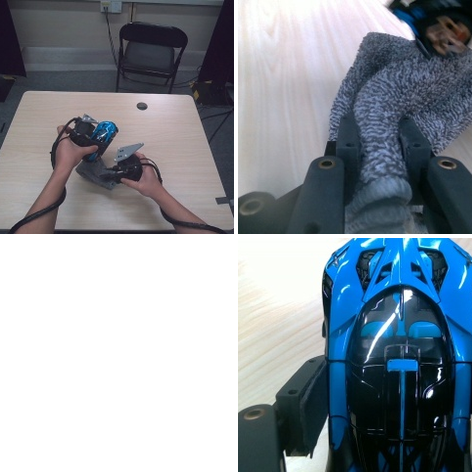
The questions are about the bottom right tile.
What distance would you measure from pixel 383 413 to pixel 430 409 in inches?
0.67

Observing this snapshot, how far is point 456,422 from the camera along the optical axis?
3.03 inches

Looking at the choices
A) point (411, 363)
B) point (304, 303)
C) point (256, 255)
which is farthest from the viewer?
point (256, 255)

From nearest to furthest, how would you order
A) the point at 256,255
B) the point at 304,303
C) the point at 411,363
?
the point at 411,363 < the point at 304,303 < the point at 256,255

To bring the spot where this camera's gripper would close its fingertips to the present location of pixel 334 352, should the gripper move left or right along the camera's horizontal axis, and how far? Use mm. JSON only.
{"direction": "left", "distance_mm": 30}

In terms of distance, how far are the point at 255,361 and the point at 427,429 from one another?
0.651 ft

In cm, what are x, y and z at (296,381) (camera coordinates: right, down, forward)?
(-2.0, 0.9, 7.5)

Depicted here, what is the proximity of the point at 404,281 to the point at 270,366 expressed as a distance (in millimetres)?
181

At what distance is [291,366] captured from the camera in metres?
0.223

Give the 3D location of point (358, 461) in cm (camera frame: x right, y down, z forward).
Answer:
(0.1, 4.0, 8.0)

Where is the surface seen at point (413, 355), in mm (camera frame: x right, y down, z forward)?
(21, 0, 75)

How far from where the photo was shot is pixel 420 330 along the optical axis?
3.01 inches

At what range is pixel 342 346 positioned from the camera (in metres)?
0.082

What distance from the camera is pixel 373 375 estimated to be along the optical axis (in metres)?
0.076

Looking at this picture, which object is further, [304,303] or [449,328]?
[304,303]

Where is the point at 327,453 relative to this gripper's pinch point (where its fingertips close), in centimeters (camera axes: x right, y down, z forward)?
(-4.6, 7.8, 7.6)

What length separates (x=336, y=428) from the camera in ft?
0.273

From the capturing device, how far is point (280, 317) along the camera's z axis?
0.249 metres

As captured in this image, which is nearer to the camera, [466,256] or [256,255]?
[466,256]

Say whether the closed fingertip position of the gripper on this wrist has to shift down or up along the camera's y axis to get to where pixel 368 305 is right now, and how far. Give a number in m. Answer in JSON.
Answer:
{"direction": "up", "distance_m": 0.026}

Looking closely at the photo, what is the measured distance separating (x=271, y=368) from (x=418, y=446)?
0.183 m

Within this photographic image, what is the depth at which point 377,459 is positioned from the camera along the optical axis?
7.7cm

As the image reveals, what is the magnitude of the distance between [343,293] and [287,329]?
0.174 meters

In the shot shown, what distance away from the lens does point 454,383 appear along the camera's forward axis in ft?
0.253

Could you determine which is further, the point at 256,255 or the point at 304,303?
the point at 256,255

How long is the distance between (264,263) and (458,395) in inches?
11.48

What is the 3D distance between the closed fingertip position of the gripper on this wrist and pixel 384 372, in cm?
3.9
